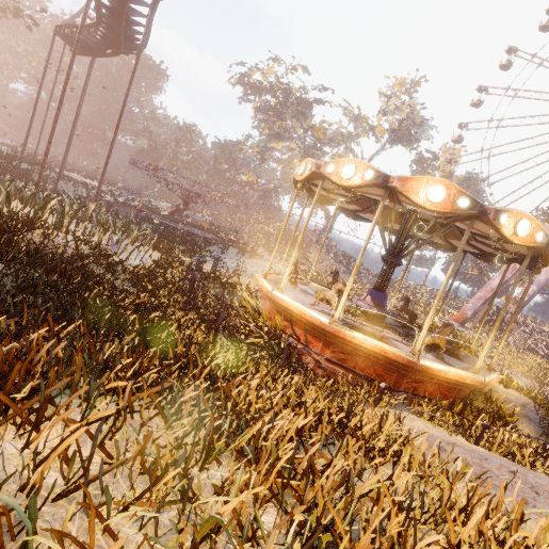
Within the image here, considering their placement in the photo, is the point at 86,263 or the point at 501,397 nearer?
the point at 86,263

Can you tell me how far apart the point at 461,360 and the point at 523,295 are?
2730mm

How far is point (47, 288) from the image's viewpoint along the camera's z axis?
581 cm

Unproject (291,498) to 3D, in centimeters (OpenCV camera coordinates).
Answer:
(13, 161, 246)

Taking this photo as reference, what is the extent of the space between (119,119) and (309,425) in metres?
15.6

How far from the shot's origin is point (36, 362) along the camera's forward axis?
2728 millimetres

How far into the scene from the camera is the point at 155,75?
73.9 metres

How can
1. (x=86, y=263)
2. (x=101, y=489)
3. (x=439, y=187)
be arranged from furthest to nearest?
(x=86, y=263) → (x=439, y=187) → (x=101, y=489)

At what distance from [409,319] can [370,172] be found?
25.0 ft

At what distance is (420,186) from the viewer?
7.24 m

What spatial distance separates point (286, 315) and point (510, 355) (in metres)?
27.7

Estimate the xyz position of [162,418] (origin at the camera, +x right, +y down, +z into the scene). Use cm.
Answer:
(-86, 111, 265)

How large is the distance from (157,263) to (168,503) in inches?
529

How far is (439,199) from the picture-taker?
7126 millimetres

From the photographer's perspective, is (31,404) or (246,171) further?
(246,171)

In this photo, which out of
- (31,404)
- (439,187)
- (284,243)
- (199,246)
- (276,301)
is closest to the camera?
(31,404)

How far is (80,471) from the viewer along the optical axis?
204cm

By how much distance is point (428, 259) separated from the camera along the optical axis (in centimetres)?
7761

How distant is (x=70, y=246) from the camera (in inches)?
353

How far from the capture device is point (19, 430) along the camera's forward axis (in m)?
2.09

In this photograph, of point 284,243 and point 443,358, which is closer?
point 443,358

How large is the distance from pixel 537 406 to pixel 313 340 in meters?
7.14

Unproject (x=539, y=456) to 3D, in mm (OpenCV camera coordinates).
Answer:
(5301, 3633, 6698)
